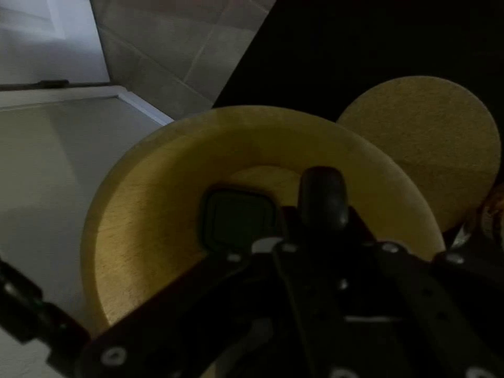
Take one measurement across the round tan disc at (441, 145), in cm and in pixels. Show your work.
Real span ≈ 16.7 cm
Edges: (381, 83), (487, 193)
Span in the image = √((487 - 381)² + (193 - 83)²) = 153 px
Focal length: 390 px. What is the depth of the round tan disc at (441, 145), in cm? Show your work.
Depth = focal length · real span / span in the image = 390 · 16.7 / 153 = 42.6 cm
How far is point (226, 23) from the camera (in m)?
1.109
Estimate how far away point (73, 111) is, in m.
0.902
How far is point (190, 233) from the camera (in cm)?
47.6
